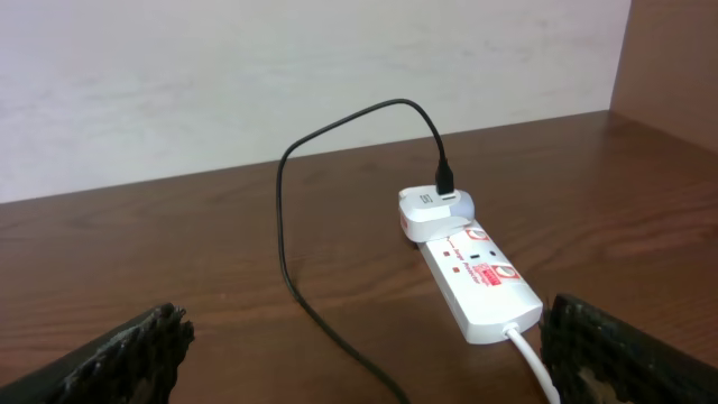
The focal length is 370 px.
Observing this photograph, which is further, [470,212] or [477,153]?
[477,153]

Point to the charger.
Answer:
(281,213)

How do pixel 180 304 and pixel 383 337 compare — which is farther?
pixel 180 304

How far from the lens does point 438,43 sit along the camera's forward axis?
550 mm

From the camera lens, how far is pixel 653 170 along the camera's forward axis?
0.467 m

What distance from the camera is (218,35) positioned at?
501 mm

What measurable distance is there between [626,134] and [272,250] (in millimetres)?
566

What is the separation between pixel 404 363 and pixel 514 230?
0.201m

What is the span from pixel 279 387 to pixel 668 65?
26.74 inches

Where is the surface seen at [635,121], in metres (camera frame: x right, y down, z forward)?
(0.466, -0.131, 0.601)

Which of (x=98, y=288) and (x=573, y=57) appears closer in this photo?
(x=98, y=288)

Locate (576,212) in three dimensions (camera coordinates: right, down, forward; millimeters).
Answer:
(247, 14, 405)

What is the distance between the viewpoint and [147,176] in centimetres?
58.5

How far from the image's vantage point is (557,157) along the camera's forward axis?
0.519 m

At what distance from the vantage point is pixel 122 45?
49.0cm

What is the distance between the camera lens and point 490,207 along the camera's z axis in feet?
1.412

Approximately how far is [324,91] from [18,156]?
18.50 inches

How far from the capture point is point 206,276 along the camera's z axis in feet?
1.222
